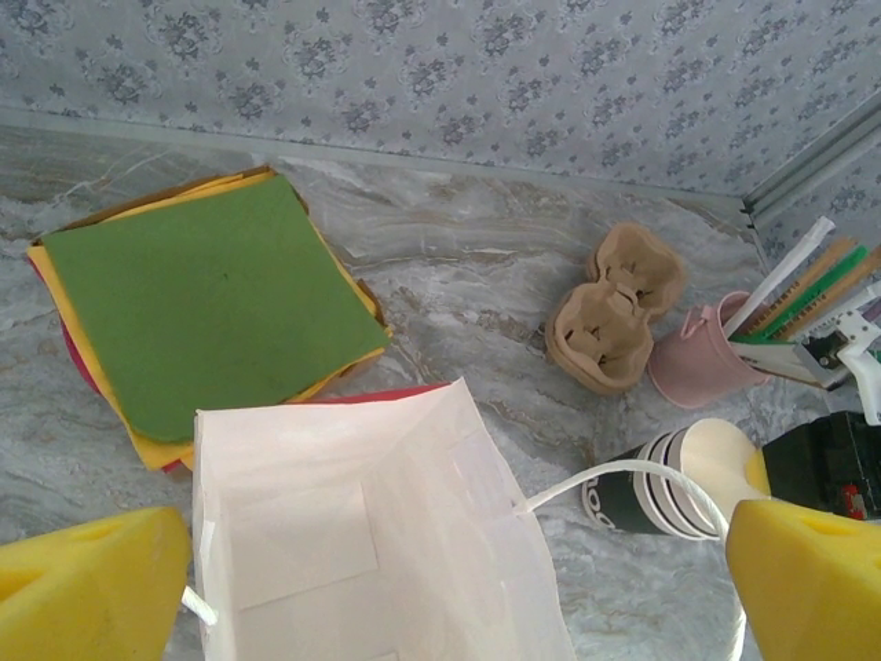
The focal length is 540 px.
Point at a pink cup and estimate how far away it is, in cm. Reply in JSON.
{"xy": [695, 368], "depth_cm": 57.0}
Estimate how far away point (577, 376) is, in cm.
53.9
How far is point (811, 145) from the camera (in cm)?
77.6
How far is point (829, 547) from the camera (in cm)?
7.1
